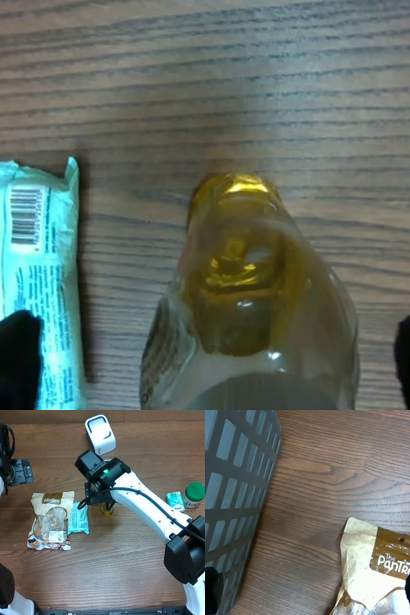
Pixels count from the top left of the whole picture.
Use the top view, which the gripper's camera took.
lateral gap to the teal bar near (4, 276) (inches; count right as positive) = -3.9
